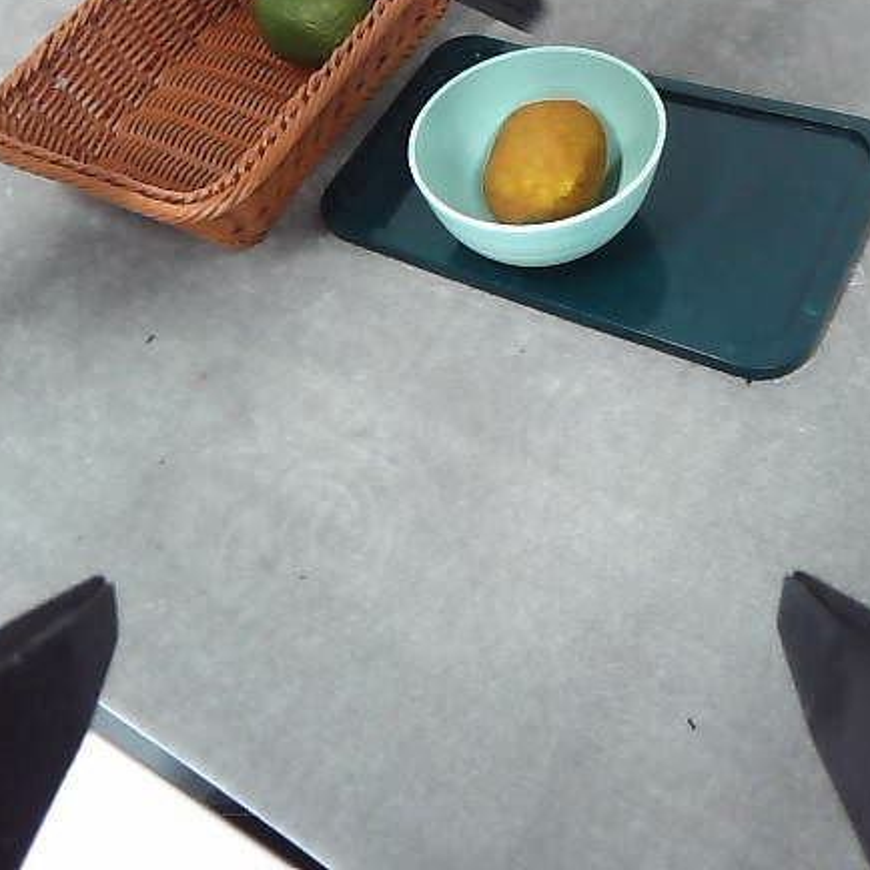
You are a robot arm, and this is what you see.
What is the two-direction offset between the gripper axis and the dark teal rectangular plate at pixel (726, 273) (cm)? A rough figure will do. 13 to the right / 3 down
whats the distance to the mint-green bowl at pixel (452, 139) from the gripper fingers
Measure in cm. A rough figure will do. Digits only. 36
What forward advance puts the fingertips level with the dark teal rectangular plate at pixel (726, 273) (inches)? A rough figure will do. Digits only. 12
